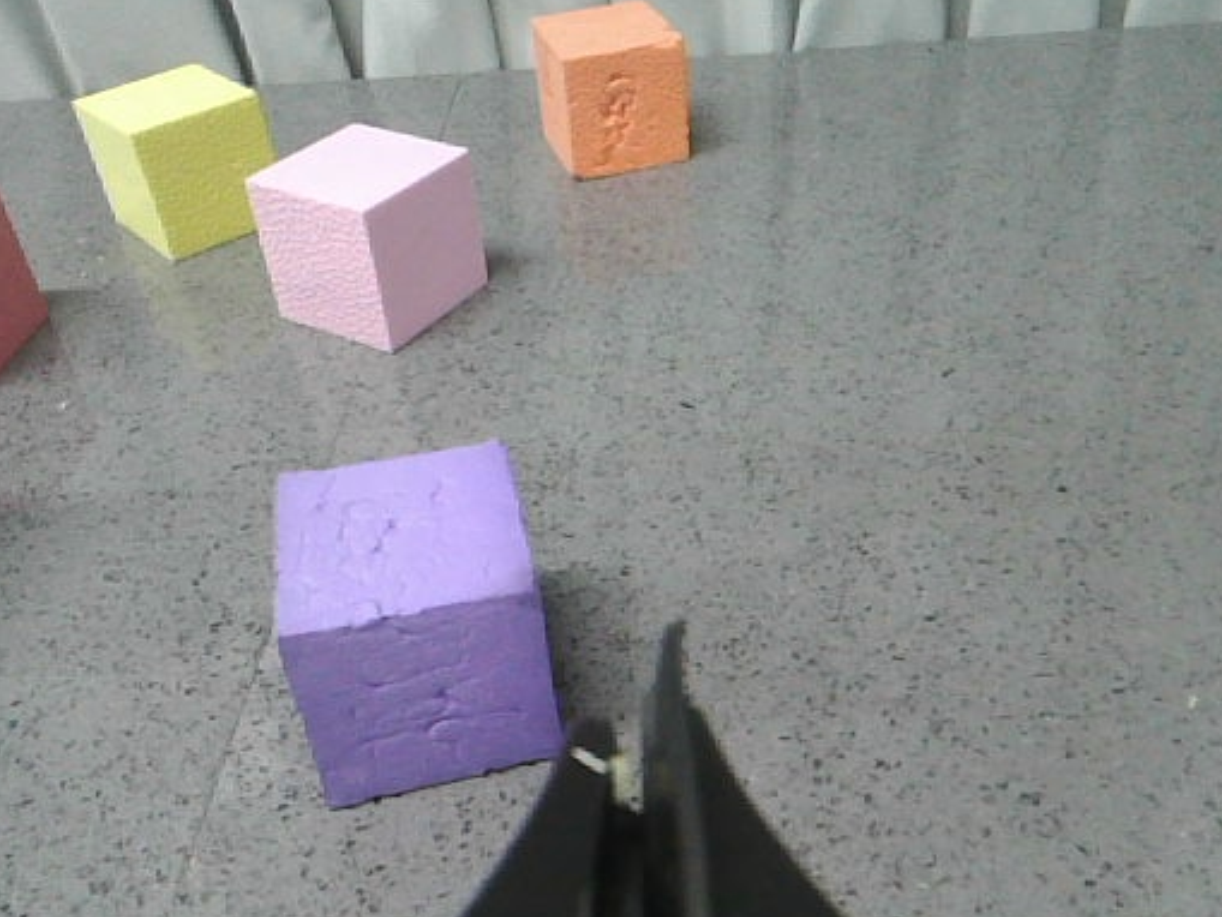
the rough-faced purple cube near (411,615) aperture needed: 5.8 cm
